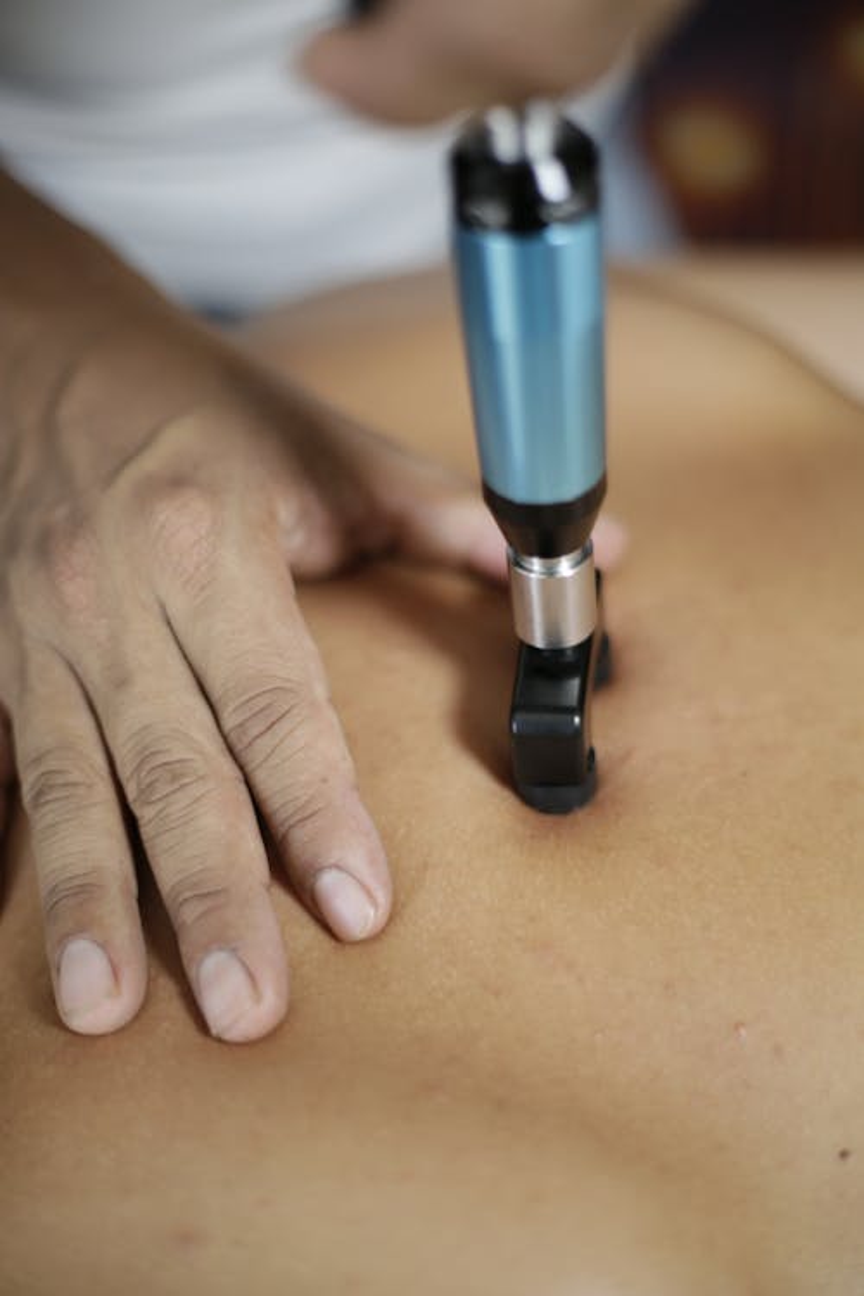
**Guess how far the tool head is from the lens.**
0.523 meters.

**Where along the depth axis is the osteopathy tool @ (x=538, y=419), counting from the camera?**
0.455 meters.

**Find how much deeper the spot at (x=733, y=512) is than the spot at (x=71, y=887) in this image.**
0.098 meters.

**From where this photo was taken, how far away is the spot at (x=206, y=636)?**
0.560 meters.

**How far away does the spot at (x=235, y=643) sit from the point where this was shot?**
0.558 meters.

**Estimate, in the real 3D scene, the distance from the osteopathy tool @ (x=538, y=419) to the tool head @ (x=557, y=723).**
0.094 meters.

